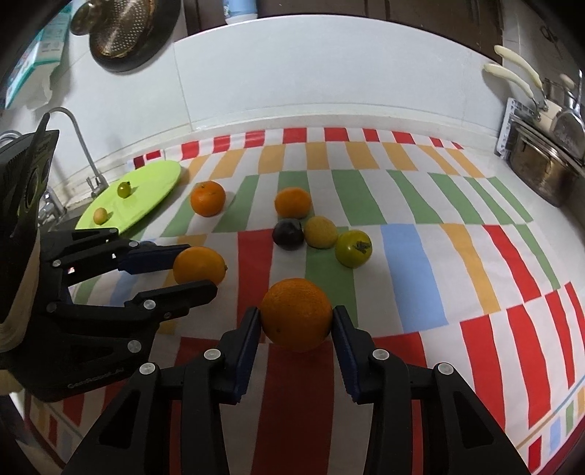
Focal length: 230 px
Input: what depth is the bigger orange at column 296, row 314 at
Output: 10.2 cm.
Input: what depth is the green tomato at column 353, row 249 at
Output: 16.4 cm.
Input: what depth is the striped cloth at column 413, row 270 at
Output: 17.0 cm.
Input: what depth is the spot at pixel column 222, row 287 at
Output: 17.4 cm.
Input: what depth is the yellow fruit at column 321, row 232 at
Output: 18.1 cm.
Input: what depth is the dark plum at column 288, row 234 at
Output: 18.2 cm.
